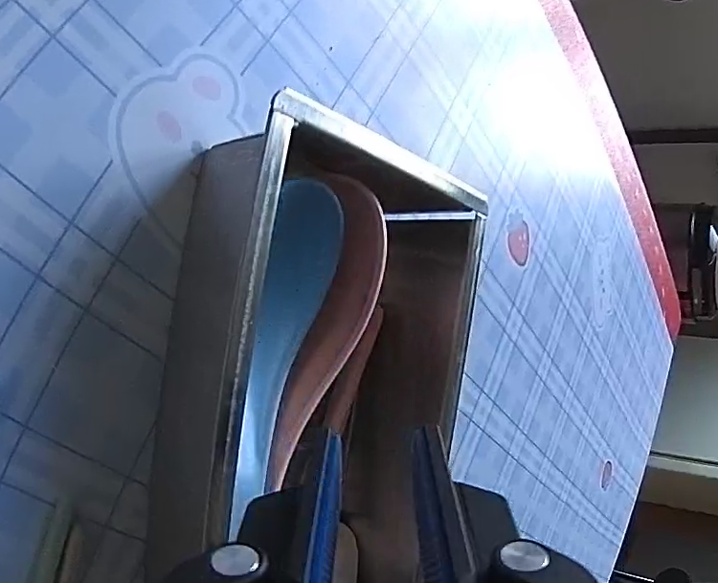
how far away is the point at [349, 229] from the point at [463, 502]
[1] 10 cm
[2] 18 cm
[1] 10 cm
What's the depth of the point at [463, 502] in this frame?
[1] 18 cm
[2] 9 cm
[2] 9 cm
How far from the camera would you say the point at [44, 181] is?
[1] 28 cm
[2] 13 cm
[2] 13 cm
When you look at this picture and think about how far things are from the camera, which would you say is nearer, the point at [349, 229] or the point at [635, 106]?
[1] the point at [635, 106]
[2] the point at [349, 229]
[2] the point at [349, 229]
